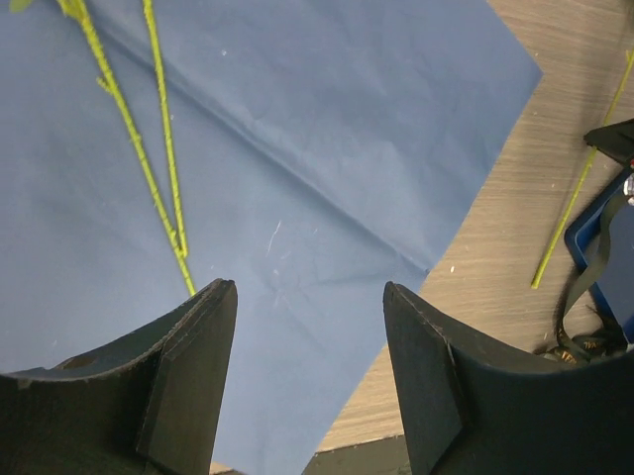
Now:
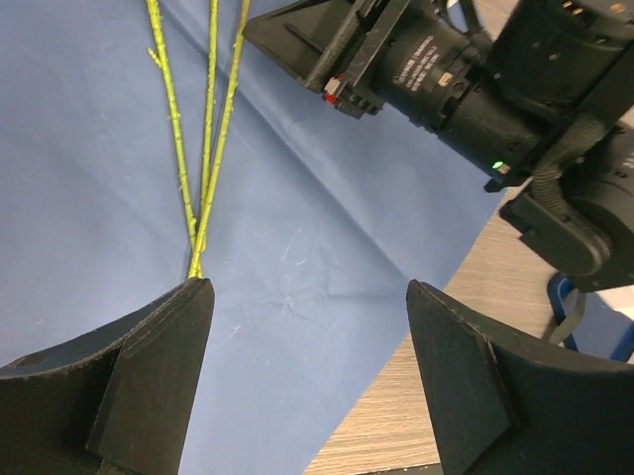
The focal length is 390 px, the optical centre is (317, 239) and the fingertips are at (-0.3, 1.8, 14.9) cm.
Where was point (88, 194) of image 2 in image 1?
[71, 225]
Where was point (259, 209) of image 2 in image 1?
[233, 210]
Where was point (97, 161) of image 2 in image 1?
[73, 195]
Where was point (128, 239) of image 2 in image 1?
[116, 260]
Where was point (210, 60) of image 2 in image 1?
[158, 76]
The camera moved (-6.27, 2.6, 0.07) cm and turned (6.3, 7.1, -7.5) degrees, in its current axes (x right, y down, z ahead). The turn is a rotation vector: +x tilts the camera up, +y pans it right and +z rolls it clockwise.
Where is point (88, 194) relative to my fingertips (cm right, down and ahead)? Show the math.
Same point in image 1: (71, 225)
Lens distortion: small
With the camera's turn undone = (71, 225) rotated by (-6.3, -7.1, 7.5) degrees = (0, 230)
Parallax in x = 0 - 88 = -88 px
Pixels from centre = 0 - 317 = -317 px
Depth = (focal length × move right - pixels from centre × move ahead) / parallax = (390 × (-6.27) - (-317) × 0.07) / (-88) = (-2445.3 - (-22.19)) / (-88) = -2423.11 / (-88) = 27.5 cm
Right of the camera ≈ -16.3 cm
Down from the camera ≈ -3.2 cm
From the fingertips = (right, down, depth) - fingertips = (-16.3, -3.2, 27.5) - (-0.3, 1.8, 14.9) = (-16.0, -5.0, 12.6) cm
Would the fingertips close on that exact spot? no
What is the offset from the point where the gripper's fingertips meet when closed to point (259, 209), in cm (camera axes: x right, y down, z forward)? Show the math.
Same point in image 1: (233, 210)
Lens distortion: small
With the camera's turn undone = (233, 210) rotated by (-6.3, -7.1, 7.5) degrees = (183, 238)
Parallax in x = 183 - 259 = -76 px
Pixels from centre = 183 - 317 = -134 px
Depth = (focal length × move right - pixels from centre × move ahead) / parallax = (390 × (-6.27) - (-134) × 0.07) / (-76) = (-2445.3 - (-9.38)) / (-76) = -2435.92 / (-76) = 32.1 cm
Right of the camera = (x - centre x) × depth / focal length = (259 - 317) × 32.1 / 390 = -4.8 cm
Down from the camera = (y - centre y) × depth / focal length = (209 - 239) × 32.1 / 390 = -2.5 cm
From the fingertips = (right, down, depth) - fingertips = (-4.8, -2.5, 32.1) - (-0.3, 1.8, 14.9) = (-4.5, -4.3, 17.2) cm
Would the fingertips close on that exact spot? no
